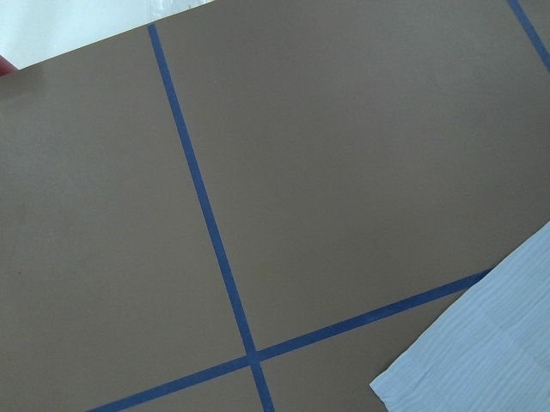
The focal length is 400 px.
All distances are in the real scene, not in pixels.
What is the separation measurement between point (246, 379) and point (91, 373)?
6.01 inches

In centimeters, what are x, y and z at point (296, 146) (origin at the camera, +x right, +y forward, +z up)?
(2.3, 42.6, 6.6)

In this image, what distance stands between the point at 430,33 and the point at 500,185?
18.5 cm

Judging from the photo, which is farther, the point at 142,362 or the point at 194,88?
the point at 194,88

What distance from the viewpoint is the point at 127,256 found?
414mm

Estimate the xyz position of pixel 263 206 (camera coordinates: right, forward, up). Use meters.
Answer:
(-0.012, 0.414, 0.002)

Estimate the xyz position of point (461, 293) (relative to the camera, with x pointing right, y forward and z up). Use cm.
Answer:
(17.7, 38.1, -8.1)

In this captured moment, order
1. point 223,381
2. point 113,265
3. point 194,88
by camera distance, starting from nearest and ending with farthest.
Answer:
point 223,381 → point 113,265 → point 194,88

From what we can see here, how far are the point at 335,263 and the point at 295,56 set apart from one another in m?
0.236

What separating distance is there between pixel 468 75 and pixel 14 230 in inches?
20.35

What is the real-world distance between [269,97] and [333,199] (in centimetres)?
13.5

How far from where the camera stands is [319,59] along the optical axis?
447mm

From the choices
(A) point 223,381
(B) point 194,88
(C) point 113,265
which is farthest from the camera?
(B) point 194,88

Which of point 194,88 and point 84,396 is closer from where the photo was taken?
point 84,396

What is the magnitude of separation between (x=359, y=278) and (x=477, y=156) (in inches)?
6.87

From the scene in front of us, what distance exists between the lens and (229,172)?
0.425 m

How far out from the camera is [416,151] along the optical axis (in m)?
0.414

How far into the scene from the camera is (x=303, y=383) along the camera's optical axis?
14.71 inches

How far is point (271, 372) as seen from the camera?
0.378 m

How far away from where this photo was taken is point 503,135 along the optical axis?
1.348 feet

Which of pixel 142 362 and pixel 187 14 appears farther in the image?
pixel 187 14

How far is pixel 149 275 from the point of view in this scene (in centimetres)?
40.7

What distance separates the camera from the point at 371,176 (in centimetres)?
41.2
